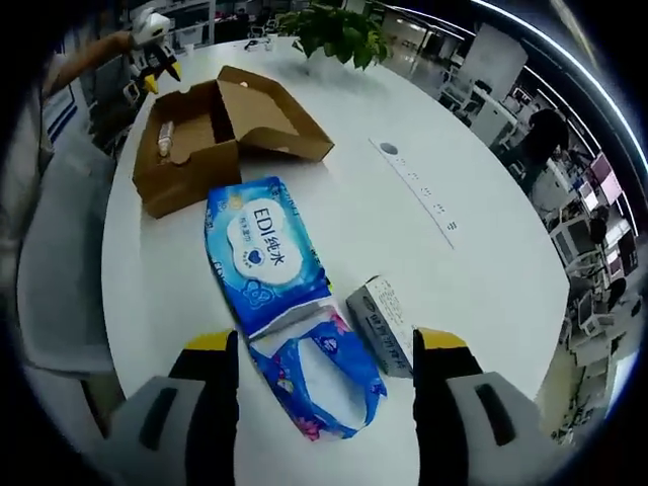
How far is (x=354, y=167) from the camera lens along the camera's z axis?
37.2 cm

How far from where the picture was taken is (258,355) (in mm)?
180

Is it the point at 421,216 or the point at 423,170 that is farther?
the point at 423,170

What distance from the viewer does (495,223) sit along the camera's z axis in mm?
394

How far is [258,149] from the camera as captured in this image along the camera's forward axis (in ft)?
1.163

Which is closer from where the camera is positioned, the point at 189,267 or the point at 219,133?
the point at 189,267

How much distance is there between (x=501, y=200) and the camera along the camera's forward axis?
452mm

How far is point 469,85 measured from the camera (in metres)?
1.841

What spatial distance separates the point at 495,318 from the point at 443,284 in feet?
0.476

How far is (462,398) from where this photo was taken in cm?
4.4

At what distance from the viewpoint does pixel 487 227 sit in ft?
1.237

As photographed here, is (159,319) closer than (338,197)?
Yes

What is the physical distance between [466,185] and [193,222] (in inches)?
22.58

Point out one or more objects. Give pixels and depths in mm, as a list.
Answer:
- blue soft pack (316, 369): 162 mm

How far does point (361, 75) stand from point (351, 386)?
3.265ft

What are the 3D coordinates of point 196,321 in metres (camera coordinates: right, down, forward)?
(-0.151, 0.097, 0.206)

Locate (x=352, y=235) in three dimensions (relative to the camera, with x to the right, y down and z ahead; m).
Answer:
(0.040, -0.006, 0.301)

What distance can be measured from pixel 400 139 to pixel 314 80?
0.381m
